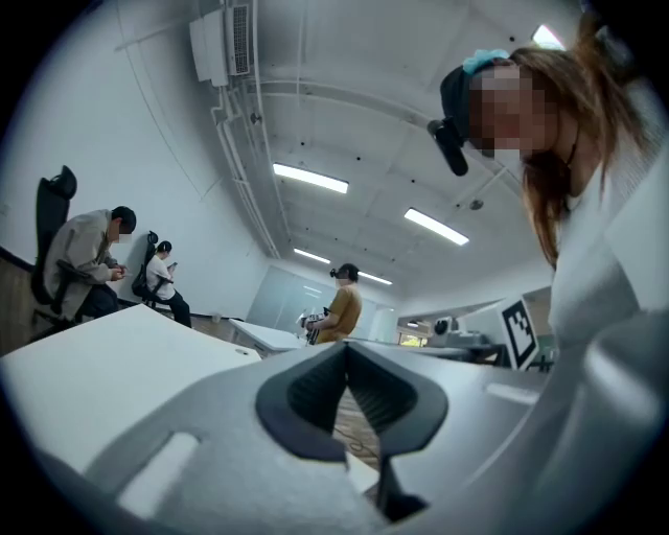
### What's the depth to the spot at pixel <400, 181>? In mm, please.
2424 mm

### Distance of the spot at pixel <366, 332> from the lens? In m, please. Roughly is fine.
4.83 m

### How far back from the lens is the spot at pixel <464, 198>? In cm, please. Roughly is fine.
218 cm

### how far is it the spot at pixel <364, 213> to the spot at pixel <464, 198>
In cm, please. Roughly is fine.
204 cm

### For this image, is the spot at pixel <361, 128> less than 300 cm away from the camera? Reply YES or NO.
YES

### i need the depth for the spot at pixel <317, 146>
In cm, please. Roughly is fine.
227 cm

